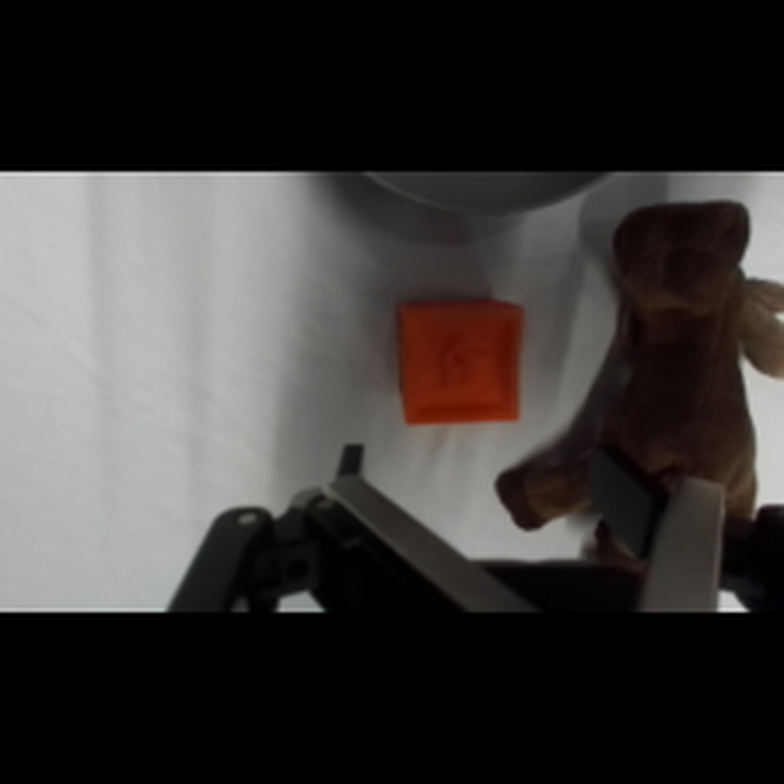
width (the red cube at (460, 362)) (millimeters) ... 55
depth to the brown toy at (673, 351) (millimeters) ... 205
